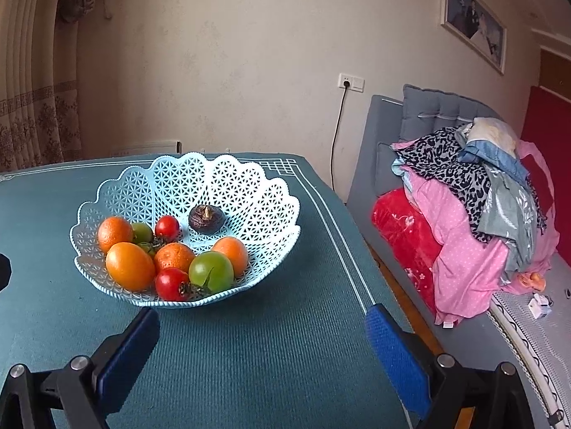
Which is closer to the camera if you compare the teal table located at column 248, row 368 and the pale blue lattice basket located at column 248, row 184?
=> teal table
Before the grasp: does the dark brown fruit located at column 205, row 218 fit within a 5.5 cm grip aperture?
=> Yep.
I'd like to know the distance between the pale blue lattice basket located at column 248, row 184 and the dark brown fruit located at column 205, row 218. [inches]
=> 2.8
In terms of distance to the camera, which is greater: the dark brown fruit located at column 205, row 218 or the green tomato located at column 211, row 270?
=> dark brown fruit
